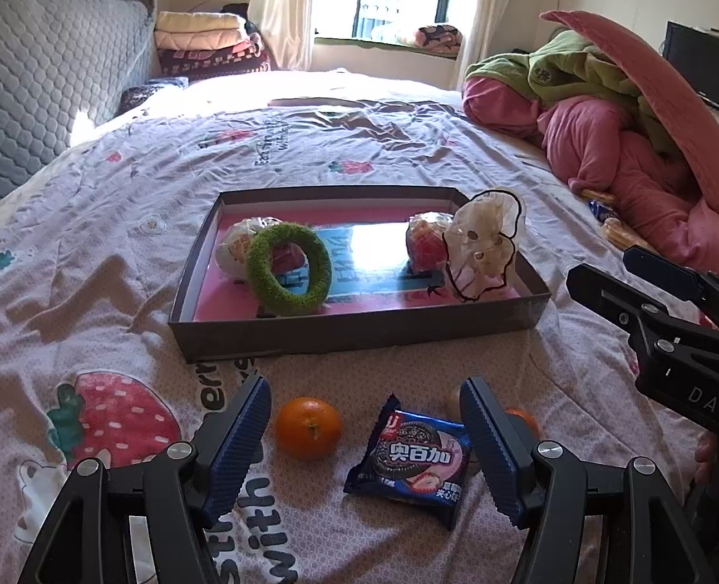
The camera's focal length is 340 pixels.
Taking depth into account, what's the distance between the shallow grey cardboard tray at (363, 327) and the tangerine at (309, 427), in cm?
8.4

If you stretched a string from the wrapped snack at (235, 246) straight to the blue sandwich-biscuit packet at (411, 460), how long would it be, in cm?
20.7

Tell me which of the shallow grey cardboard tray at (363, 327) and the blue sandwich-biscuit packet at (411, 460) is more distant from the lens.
shallow grey cardboard tray

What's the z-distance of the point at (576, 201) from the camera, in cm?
57.8

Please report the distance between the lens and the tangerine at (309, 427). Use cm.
17.9

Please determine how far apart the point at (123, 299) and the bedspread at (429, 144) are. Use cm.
62.7

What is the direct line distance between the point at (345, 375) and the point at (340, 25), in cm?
361.1

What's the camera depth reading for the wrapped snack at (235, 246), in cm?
26.7

